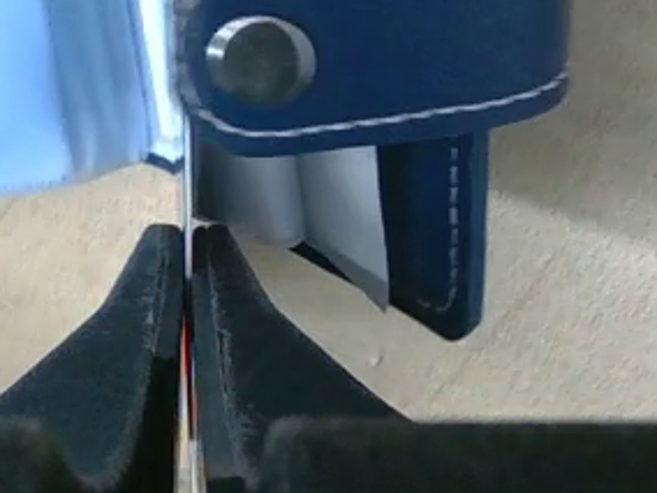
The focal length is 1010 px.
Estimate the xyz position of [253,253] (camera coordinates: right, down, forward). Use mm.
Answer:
(-15, 1, 190)

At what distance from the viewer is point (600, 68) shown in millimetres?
149

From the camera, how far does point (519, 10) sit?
0.108m

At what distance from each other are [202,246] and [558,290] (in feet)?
0.221

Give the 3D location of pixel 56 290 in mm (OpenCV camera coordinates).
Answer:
(-60, 10, 216)

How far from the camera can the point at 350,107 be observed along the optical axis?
0.113 m

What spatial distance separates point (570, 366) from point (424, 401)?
29 mm

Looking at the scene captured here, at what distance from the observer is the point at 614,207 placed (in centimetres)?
16.0

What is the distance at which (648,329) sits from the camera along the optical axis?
17.0cm

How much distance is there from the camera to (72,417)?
0.258ft

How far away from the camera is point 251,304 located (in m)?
0.111

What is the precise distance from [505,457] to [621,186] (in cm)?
12.9

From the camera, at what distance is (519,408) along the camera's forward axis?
188 millimetres

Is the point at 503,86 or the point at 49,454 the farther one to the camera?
the point at 503,86

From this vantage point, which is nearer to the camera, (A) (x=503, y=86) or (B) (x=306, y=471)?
(B) (x=306, y=471)

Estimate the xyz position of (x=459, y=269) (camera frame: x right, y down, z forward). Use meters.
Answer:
(0.017, 0.003, 0.140)

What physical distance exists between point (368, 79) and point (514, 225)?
0.210 ft

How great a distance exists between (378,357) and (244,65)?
95mm

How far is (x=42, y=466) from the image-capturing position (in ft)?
0.120
